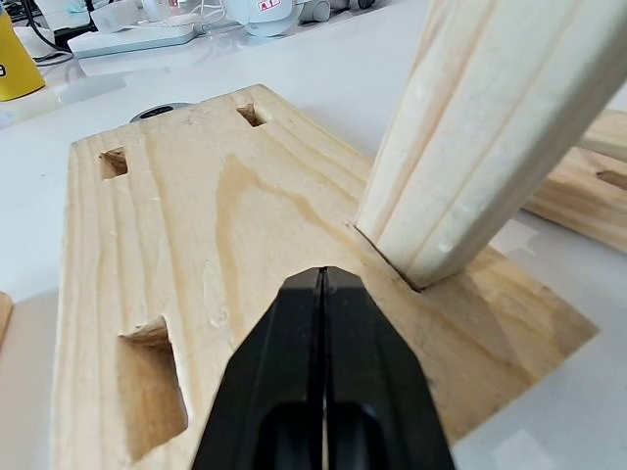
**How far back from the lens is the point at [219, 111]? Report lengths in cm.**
The camera is 20.2 cm from the point at [219, 111].

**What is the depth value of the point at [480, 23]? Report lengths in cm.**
Roughly 6.1 cm from the viewpoint.

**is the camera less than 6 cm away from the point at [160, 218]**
no

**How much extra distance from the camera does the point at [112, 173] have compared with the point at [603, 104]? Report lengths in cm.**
My estimate is 11.5 cm.

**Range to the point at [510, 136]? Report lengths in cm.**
I'd say 6.5 cm.

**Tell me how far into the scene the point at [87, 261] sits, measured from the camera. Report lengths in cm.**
About 12.2 cm from the camera.

